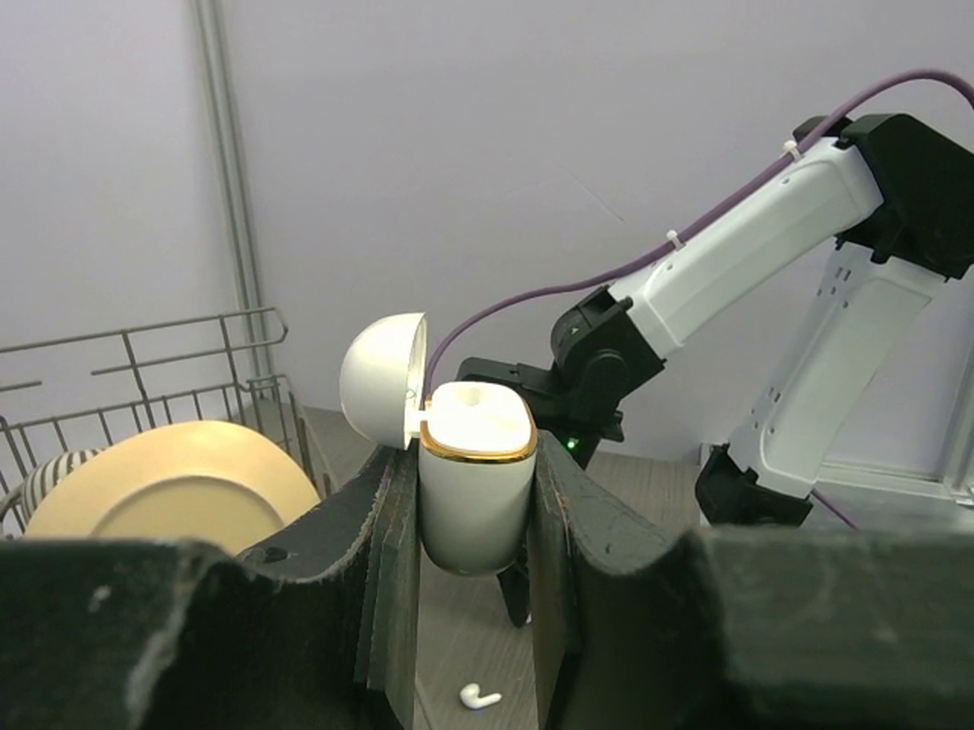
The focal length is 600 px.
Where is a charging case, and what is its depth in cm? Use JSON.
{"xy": [475, 429], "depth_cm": 11.1}
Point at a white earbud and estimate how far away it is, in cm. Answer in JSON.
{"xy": [472, 698], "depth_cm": 45.8}
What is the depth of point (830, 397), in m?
0.446
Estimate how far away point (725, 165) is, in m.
0.693
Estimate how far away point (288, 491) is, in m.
0.439
